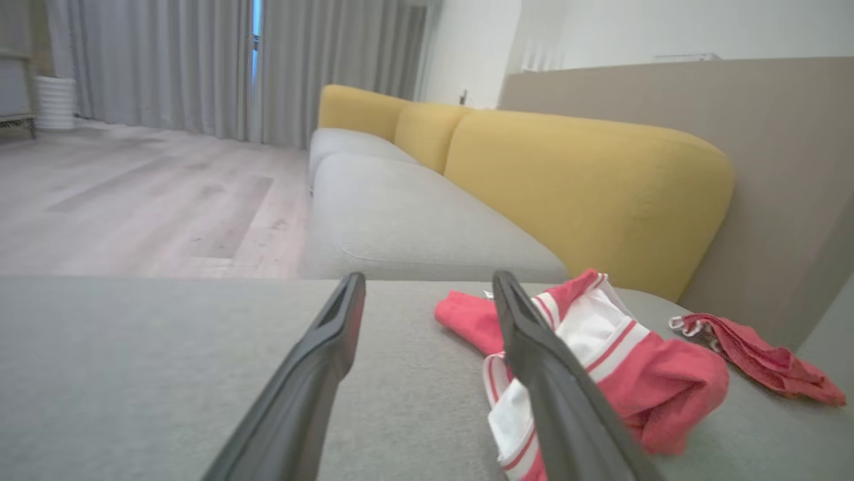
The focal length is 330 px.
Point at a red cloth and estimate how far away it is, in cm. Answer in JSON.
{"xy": [784, 373], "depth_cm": 34.6}
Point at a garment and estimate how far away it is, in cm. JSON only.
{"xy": [659, 378], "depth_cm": 22.2}
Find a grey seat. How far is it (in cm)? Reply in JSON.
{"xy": [401, 228], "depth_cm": 68.7}
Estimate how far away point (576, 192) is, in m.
0.820
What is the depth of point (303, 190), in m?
2.051
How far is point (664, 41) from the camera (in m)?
1.196
